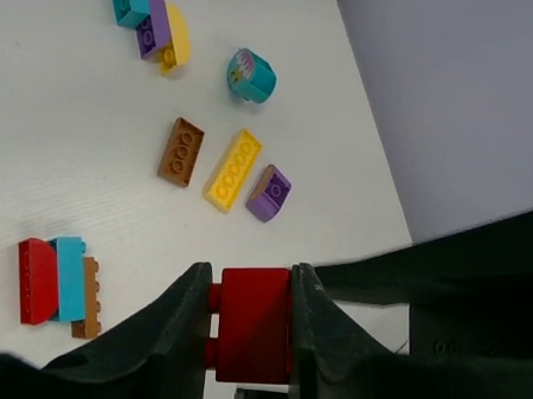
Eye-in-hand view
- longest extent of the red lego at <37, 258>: 6.0 centimeters
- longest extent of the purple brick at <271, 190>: 5.7 centimeters
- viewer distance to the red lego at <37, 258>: 33.5 centimeters
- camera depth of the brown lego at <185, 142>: 45.7 centimeters
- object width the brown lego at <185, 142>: 3.5 centimeters
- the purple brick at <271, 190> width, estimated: 3.5 centimeters
